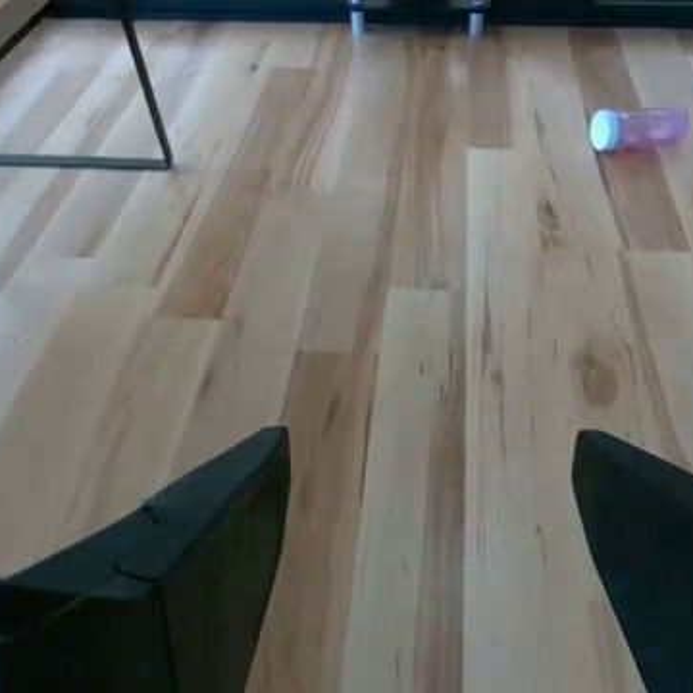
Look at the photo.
I want to know the distance between the gripper fingertips and the white cap. (Unit: cm) Digits only.
38.1
How much reach is still needed along the approach axis to get level with the small pink bottle near <645, 128> in cm? Digits only.
35.7
how far sideways is the small pink bottle near <645, 128> from the tool tip
(Unit: cm) Digits only. Use signs: + is right.
+16.6
